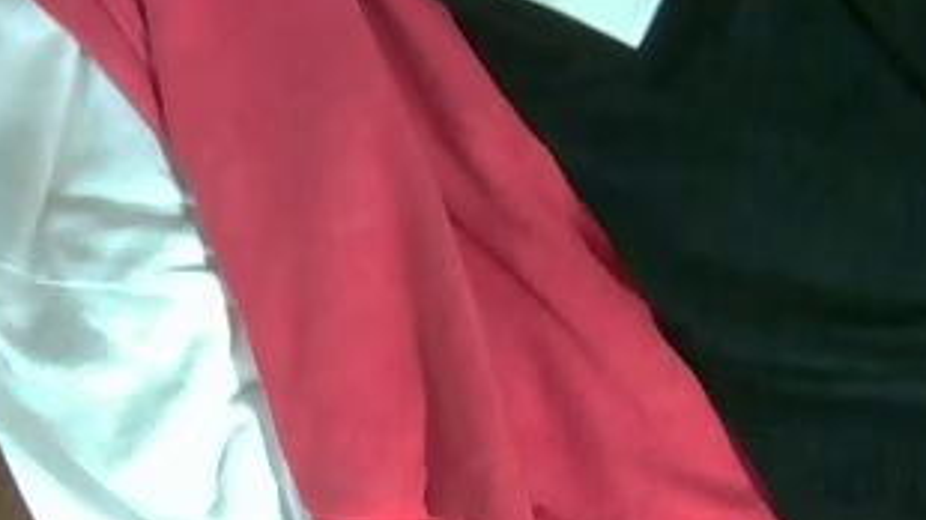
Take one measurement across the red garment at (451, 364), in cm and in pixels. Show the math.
Actual size ≈ 8.5 cm
Endpoints: (284, 450), (619, 280)
Size in pixels = √((619 − 284)² + (450 − 280)²) = 376 px
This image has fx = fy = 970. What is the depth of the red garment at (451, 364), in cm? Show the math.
Distance = focal length × actual size ÷ size in pixels = 970 × 8.5 ÷ 376 = 21.9 cm
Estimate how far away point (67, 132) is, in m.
0.232
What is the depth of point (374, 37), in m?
0.214
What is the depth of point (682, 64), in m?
0.206
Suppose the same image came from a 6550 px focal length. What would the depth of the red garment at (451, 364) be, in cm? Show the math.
Distance = focal length × actual size ÷ size in pixels = 6550 × 8.5 ÷ 376 = 148.1 cm
